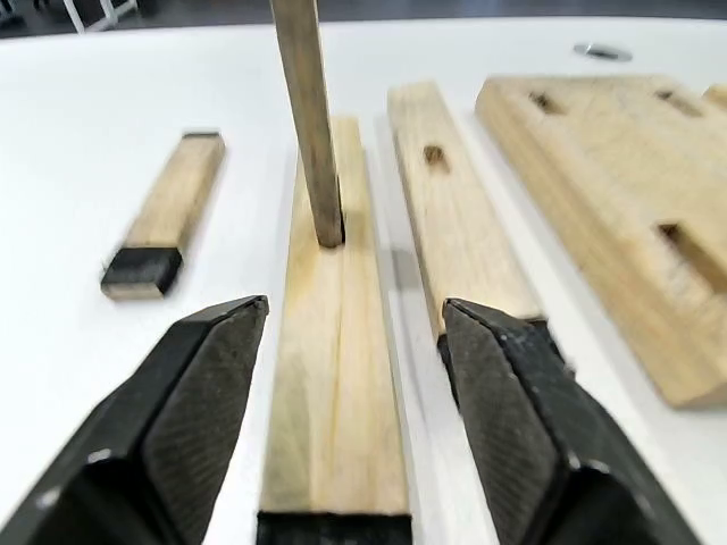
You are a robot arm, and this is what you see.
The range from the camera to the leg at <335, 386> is 102 millimetres.
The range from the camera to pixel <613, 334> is 131 millimetres.
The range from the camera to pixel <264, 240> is 164 millimetres.
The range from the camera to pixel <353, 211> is 151 millimetres.
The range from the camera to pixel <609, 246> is 138 millimetres.
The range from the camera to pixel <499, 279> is 124 millimetres.
